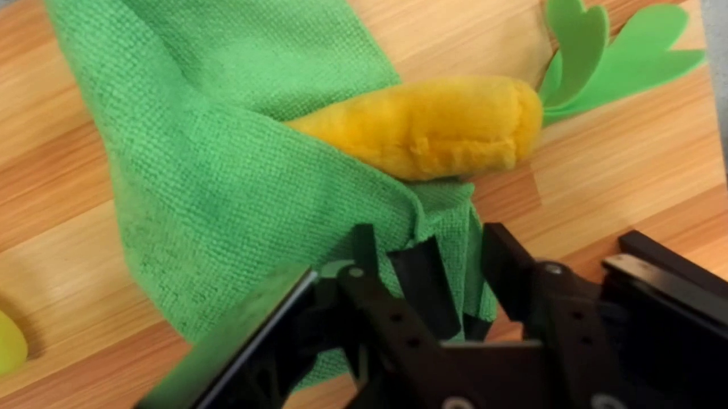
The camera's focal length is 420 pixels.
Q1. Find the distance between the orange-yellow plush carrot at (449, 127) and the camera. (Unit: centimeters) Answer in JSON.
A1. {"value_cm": 14.9}

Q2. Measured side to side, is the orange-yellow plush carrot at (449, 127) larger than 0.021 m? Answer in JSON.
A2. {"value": true}

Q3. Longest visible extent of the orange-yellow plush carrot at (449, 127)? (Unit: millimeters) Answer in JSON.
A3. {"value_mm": 80}

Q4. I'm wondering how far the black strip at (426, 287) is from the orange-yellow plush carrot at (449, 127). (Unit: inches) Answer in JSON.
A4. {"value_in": 2.7}

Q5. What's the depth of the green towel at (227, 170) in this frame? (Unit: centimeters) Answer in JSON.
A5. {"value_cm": 15.9}

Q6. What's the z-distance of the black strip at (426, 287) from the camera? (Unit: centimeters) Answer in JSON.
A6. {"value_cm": 17.8}

